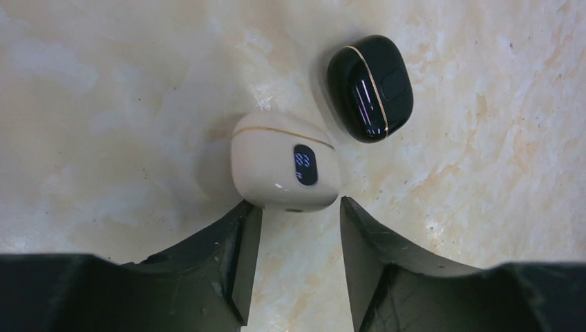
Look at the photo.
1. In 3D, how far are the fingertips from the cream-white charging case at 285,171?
About 1.2 inches straight-line.
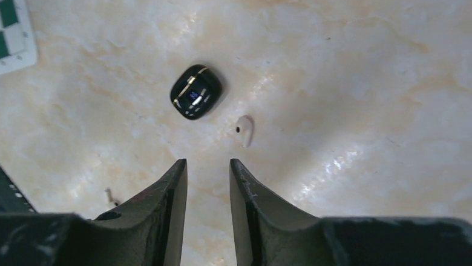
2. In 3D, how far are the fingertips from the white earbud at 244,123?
About 4.9 inches straight-line.
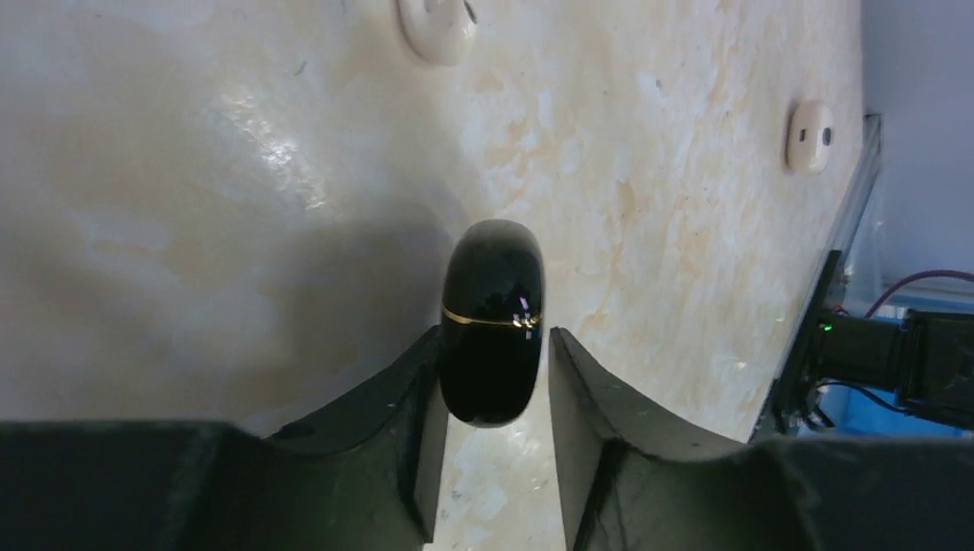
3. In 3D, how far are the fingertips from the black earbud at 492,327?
About 2.0 inches straight-line.
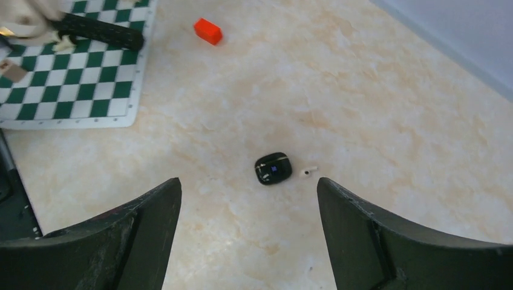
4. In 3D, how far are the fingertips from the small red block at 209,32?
About 16.2 inches straight-line.
